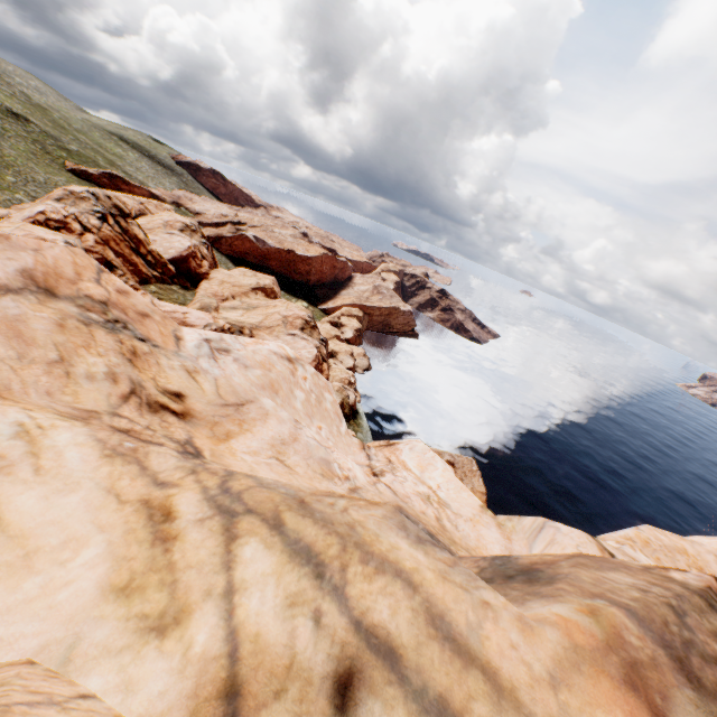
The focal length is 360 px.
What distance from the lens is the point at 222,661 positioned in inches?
135

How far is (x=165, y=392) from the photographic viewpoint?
881cm

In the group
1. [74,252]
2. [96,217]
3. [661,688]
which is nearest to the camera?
[661,688]

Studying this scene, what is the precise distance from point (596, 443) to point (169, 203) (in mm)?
101823

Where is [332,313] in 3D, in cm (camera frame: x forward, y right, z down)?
(7956, -584, -1007)

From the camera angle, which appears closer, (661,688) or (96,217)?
(661,688)

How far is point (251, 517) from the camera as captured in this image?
5.19 meters

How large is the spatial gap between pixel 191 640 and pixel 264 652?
29.3 inches

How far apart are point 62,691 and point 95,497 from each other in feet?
8.20

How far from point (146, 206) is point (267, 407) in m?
65.3

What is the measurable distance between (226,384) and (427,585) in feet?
27.2

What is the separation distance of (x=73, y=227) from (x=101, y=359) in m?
39.7

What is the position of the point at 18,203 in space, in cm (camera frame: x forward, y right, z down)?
(4053, -3844, -1754)

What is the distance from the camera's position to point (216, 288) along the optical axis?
2072 inches

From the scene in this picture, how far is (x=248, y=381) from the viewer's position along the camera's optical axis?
471 inches

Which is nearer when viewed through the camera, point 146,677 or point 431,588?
point 146,677

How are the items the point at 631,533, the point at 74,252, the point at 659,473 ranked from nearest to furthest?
the point at 74,252 → the point at 631,533 → the point at 659,473

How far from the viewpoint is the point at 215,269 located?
188 ft

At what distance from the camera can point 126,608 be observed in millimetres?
3738

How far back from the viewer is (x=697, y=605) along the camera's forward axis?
203 inches

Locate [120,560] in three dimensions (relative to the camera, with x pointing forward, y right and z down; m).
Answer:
(4.23, -2.81, 2.39)

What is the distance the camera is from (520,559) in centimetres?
678

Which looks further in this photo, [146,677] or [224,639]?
[224,639]
